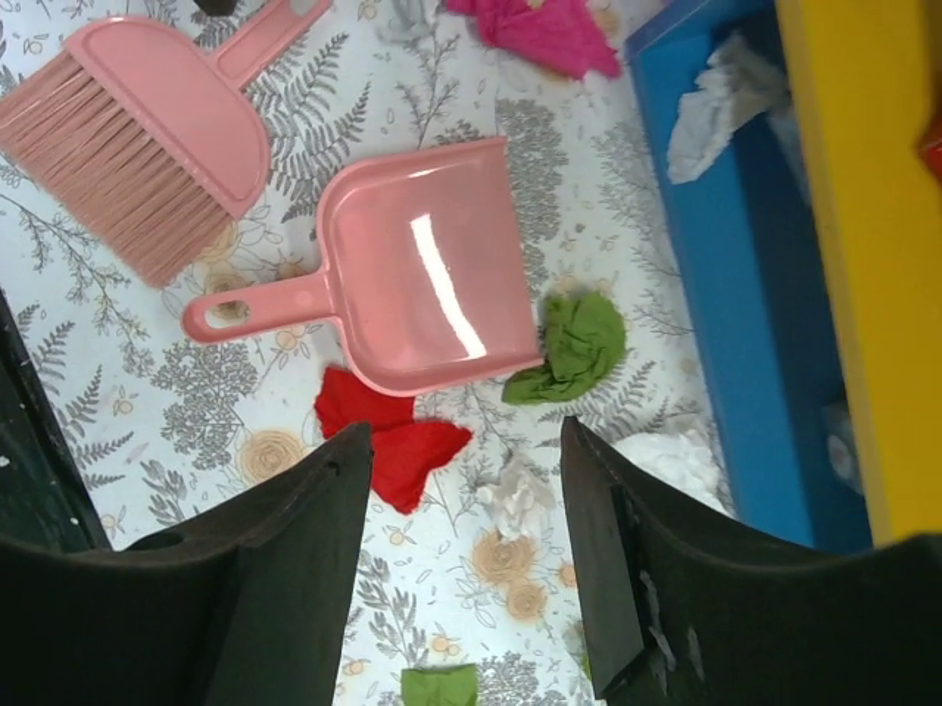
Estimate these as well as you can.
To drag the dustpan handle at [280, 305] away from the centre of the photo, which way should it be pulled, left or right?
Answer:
left
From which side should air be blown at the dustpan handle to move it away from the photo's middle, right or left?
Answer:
right
